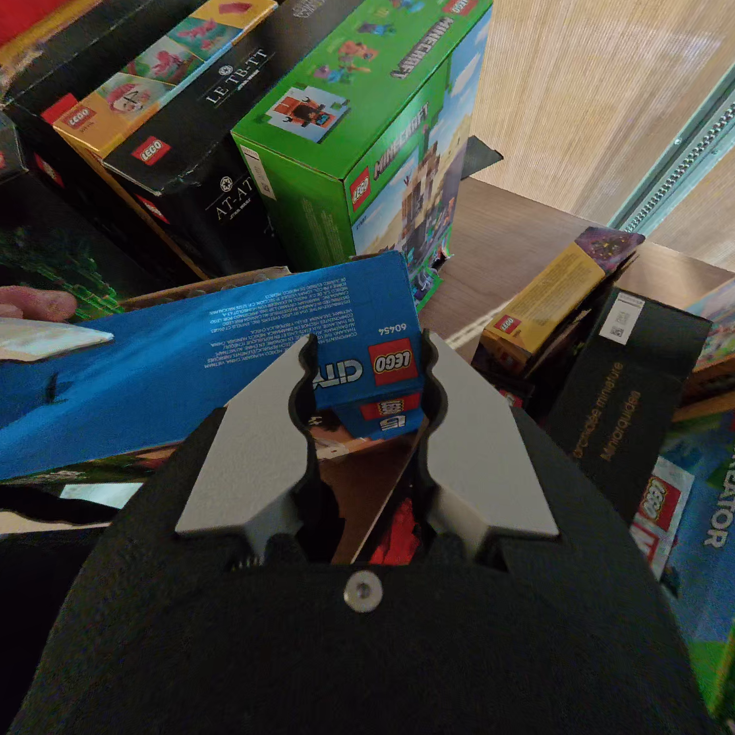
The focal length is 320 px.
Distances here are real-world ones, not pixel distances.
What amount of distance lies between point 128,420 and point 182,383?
1.18 inches

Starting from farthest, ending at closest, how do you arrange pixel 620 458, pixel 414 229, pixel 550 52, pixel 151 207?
pixel 550 52 > pixel 414 229 > pixel 151 207 > pixel 620 458

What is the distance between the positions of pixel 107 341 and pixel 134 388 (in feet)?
0.10

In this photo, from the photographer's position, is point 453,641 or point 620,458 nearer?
point 453,641

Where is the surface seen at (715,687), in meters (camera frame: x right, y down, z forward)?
(0.161, 0.149, 0.147)

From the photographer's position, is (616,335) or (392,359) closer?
(392,359)

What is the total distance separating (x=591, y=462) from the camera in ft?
0.61

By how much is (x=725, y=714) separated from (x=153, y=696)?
23.7 centimetres

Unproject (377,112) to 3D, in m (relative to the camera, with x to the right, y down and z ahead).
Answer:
(0.007, -0.163, 0.206)

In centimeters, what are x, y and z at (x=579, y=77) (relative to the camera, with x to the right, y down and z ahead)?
(26.2, -35.7, 39.9)

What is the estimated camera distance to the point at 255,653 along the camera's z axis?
1.68 inches

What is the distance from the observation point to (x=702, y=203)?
16.24 inches

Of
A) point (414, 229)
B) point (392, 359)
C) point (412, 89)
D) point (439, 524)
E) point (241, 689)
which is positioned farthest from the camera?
point (414, 229)

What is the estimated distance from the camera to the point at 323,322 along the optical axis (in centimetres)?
15.7

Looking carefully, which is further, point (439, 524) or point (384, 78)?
point (384, 78)

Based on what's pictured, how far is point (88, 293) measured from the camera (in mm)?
315

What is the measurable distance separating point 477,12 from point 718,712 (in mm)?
424

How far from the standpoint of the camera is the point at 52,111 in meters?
0.26

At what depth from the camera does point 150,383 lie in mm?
159

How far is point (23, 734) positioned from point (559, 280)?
12.66 inches

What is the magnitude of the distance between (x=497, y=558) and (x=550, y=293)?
0.25m

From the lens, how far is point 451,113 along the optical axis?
0.879 ft

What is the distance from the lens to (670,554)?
20.0 cm
